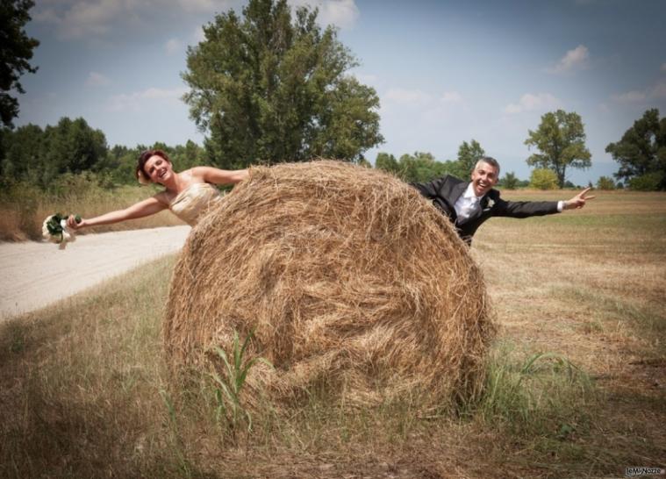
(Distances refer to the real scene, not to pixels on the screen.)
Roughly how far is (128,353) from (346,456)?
9.30 ft

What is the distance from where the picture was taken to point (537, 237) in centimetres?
1947

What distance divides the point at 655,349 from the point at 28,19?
87.3 feet

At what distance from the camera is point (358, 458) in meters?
3.12

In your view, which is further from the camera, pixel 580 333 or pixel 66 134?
pixel 66 134

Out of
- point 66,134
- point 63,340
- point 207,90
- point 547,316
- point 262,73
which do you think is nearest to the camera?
point 63,340

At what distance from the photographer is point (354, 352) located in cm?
375

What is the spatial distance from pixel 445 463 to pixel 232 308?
1954mm

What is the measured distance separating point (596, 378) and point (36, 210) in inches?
633

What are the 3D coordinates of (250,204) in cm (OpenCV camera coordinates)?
(-69, -29, 387)

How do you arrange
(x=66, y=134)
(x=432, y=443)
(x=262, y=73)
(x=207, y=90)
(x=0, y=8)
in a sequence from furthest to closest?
(x=66, y=134) → (x=207, y=90) → (x=262, y=73) → (x=0, y=8) → (x=432, y=443)

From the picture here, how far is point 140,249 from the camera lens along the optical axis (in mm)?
14336

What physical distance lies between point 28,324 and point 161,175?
312 cm

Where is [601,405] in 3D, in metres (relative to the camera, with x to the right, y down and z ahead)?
(2.20, 1.36, 3.76)

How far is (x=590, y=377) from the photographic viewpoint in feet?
14.4

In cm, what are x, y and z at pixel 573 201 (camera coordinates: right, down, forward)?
(262, -42, 501)

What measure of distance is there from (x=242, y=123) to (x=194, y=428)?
110 feet

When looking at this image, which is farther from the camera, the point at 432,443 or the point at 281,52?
the point at 281,52

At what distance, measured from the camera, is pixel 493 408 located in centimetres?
363

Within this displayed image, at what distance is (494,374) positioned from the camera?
12.3 feet

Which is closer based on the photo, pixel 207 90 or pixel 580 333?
pixel 580 333

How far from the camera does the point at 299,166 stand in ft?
12.9

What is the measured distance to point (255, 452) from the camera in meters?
3.21
